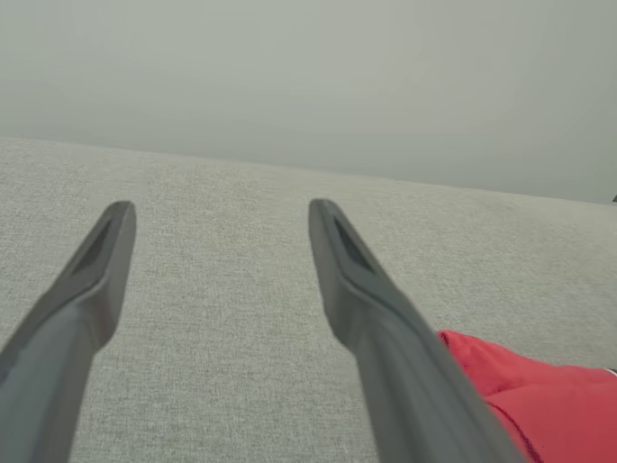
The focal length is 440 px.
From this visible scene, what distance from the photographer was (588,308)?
0.400m

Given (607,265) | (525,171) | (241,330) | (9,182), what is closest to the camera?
(241,330)

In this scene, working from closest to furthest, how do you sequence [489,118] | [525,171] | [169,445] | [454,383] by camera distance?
1. [454,383]
2. [169,445]
3. [489,118]
4. [525,171]

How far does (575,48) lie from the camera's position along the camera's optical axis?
0.721 m

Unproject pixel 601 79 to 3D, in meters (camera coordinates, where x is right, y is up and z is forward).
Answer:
(0.449, 0.239, 0.764)

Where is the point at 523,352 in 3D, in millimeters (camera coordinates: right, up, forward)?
(137, -78, 331)

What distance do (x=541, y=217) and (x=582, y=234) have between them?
0.039 meters

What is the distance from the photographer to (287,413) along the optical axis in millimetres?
240

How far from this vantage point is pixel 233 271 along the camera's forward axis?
30.8 cm

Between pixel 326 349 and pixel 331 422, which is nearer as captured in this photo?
pixel 331 422

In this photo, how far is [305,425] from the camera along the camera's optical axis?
9.40 inches

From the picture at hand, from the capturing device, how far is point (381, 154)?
76.6 centimetres

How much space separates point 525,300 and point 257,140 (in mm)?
449

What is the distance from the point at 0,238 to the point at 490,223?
0.443 m

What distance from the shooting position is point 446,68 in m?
0.697

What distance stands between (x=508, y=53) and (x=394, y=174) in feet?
0.795

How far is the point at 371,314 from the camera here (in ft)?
0.264

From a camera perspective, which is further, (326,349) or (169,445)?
(326,349)

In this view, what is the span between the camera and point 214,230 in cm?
34.0

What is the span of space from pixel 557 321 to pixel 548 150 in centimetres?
54.7

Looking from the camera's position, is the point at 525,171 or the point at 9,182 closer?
the point at 9,182

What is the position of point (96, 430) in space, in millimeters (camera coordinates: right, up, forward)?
(-99, -95, 199)

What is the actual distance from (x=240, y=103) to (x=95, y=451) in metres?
0.554
